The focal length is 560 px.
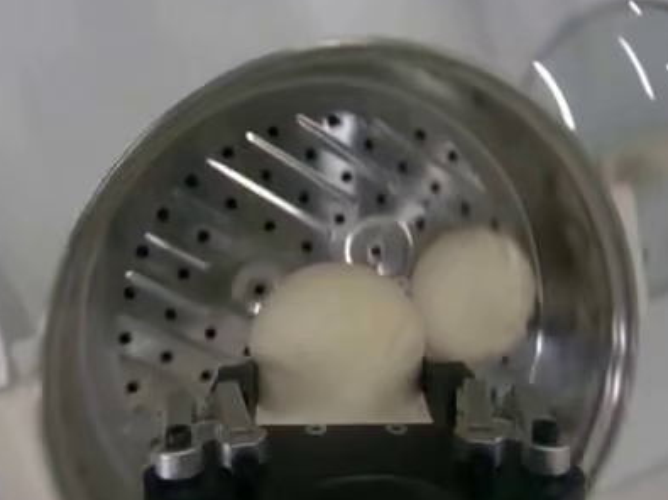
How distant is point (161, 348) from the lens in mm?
305

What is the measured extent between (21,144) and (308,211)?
23.8 centimetres

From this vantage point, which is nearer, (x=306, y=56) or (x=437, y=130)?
(x=306, y=56)

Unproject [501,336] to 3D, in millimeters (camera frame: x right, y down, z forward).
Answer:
(93, 48, 313)

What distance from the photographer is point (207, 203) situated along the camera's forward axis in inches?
11.87

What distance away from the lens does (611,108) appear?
54.2cm

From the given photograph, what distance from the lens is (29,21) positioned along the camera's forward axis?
39.4cm

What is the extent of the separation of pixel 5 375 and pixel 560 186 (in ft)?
1.291

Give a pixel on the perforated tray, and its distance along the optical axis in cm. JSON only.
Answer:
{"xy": [281, 211], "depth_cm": 31.4}

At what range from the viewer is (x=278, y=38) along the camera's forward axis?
449 mm

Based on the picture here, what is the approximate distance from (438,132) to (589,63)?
28.7cm

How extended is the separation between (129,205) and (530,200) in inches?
9.21

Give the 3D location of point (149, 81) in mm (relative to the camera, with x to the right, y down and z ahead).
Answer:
(-142, -130, 423)

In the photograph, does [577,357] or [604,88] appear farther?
[604,88]

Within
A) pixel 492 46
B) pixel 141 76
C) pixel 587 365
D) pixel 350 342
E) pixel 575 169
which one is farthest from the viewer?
pixel 492 46

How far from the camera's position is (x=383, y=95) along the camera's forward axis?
1.052 ft

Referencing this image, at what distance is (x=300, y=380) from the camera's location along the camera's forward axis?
0.217 m

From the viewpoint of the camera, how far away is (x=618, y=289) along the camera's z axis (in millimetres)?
301
